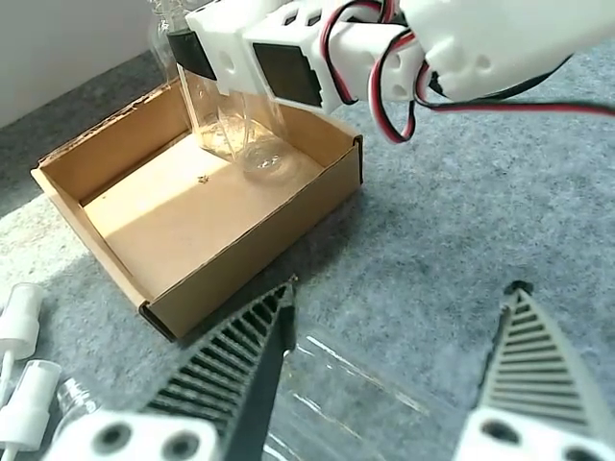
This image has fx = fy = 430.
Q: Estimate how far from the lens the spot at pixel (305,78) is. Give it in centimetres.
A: Roughly 16.8 centimetres
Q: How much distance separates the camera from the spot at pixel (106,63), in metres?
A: Roughly 0.418 metres
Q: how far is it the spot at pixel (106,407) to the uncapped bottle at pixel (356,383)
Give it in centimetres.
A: Roughly 12.8 centimetres
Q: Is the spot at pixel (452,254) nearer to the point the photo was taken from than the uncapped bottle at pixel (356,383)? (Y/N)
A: N
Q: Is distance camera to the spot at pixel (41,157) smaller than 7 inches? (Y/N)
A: N
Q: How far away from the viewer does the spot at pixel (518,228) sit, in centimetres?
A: Roughly 24.5 centimetres
